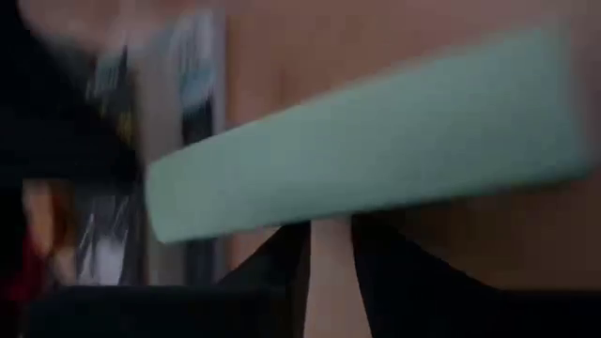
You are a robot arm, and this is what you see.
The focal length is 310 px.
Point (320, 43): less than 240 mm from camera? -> Yes
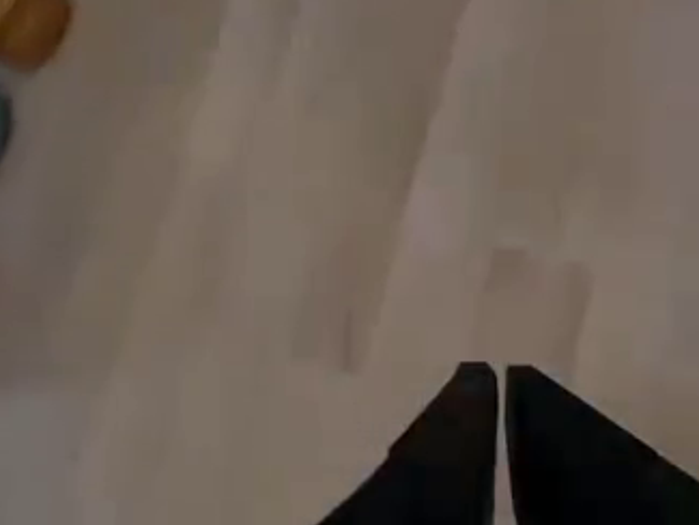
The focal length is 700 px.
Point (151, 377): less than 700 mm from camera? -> Yes
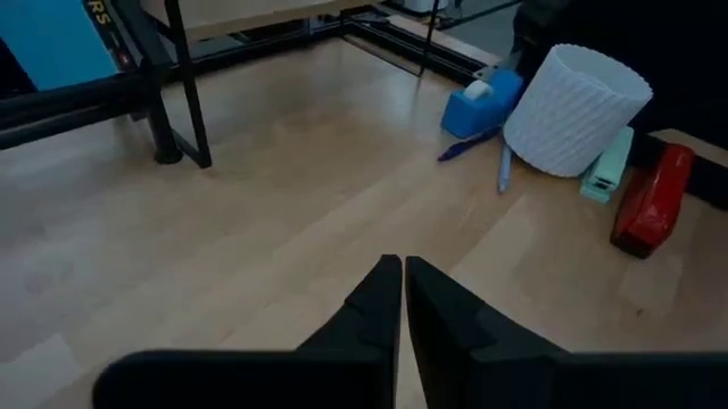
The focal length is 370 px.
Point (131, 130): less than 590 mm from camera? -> Yes
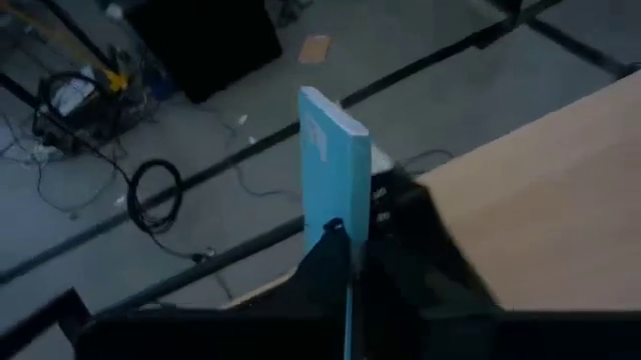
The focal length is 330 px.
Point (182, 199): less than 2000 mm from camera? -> Yes
